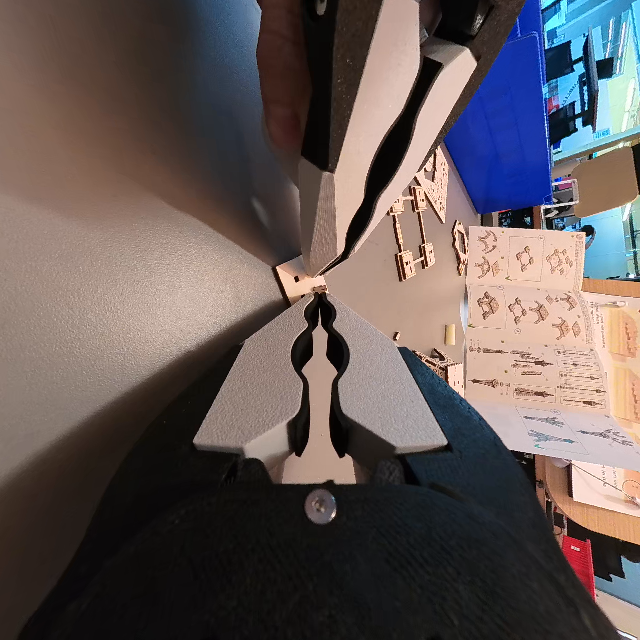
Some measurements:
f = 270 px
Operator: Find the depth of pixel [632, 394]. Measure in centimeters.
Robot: 35.1 centimeters
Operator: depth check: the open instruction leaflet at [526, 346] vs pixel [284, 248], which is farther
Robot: The open instruction leaflet at [526, 346]
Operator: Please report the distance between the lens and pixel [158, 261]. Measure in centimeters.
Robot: 9.8 centimeters
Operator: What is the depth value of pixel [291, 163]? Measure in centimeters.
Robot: 11.2 centimeters
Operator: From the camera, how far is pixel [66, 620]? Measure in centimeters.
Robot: 3.9 centimeters
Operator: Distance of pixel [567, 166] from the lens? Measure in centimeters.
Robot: 189.3 centimeters
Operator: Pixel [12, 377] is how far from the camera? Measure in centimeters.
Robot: 7.1 centimeters
